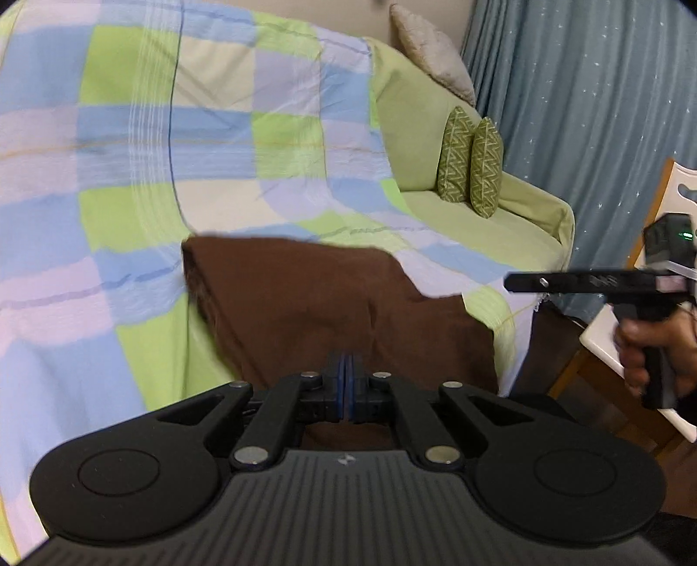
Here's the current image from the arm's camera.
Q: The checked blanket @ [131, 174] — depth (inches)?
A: 16.6 in
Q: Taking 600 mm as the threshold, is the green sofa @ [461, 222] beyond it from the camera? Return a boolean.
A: true
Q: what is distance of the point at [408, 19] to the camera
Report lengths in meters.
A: 0.971 m
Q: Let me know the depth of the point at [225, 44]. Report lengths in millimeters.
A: 459 mm
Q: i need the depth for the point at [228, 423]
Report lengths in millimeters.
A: 74 mm
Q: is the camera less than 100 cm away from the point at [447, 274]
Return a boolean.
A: true
